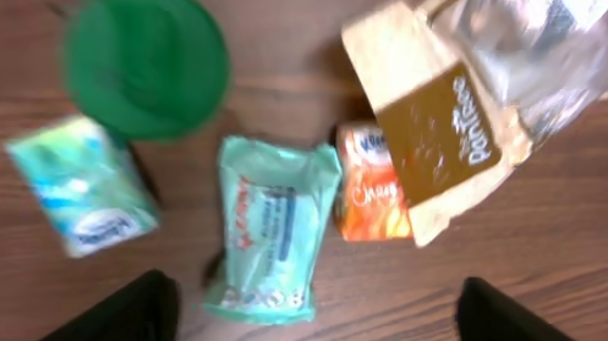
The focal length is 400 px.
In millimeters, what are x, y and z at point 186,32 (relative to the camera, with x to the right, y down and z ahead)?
(-48, -56, 161)

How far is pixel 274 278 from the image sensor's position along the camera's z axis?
247mm

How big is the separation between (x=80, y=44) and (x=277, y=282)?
167 millimetres

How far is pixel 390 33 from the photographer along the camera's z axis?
196 millimetres

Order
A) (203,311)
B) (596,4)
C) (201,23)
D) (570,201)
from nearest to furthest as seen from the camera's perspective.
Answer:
(201,23)
(596,4)
(203,311)
(570,201)

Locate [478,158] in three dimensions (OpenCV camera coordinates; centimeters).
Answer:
(10.3, -0.7, 23.0)

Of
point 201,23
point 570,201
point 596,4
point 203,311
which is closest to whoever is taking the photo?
point 201,23

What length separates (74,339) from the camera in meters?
0.064

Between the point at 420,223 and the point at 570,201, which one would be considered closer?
the point at 420,223

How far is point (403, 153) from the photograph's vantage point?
0.217m

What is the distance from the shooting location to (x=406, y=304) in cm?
29.7

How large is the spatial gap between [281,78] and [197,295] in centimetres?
15.6

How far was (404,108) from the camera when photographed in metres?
0.205

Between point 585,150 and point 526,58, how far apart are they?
0.101 m

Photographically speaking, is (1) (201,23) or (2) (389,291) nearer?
(1) (201,23)

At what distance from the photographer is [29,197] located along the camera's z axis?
24.7 cm

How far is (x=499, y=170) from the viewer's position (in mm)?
242

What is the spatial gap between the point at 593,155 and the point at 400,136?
0.188 meters

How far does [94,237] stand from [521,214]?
0.290 metres

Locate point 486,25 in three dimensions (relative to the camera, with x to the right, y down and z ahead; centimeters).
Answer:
(11.4, -9.1, 23.9)

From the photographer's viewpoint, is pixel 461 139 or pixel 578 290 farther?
pixel 578 290

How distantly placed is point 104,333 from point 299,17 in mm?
218

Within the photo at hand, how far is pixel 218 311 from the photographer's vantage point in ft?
0.834
